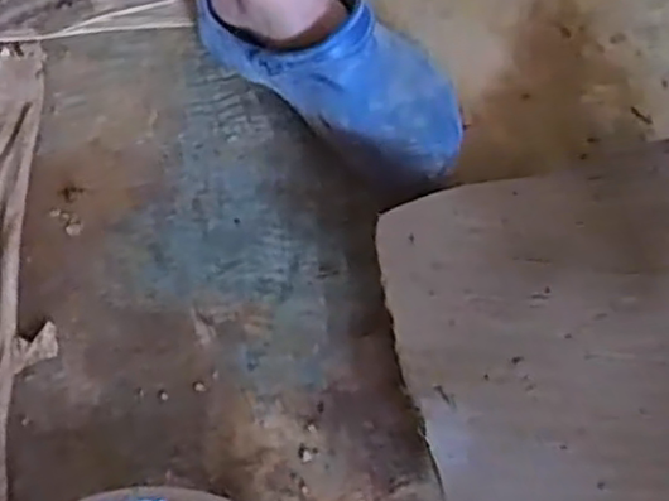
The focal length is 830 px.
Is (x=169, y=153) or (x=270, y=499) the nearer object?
(x=270, y=499)

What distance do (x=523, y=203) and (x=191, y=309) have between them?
266 millimetres

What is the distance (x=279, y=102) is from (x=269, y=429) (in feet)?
0.89

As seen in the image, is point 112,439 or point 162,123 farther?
point 162,123

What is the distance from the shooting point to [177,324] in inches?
25.65

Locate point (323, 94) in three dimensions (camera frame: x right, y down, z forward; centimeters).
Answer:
(-0.9, -12.4, 65.4)

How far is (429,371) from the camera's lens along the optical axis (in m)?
0.58

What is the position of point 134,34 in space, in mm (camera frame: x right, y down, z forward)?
(-177, -191, 713)

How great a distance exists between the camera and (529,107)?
0.71 meters

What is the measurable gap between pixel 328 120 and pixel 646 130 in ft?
0.88

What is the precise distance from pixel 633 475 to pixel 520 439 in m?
0.07

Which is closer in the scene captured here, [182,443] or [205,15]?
[182,443]

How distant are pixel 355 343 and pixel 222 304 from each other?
108mm

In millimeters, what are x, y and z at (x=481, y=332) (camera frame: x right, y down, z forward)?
(99, 56, 595)

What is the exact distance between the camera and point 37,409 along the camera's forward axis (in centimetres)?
62.6

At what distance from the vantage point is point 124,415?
0.63 meters

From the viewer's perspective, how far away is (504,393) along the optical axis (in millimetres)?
587

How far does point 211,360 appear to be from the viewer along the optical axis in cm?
64.5

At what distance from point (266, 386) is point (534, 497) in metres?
0.20

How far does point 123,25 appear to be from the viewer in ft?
2.34

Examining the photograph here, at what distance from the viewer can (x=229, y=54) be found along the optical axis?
686mm
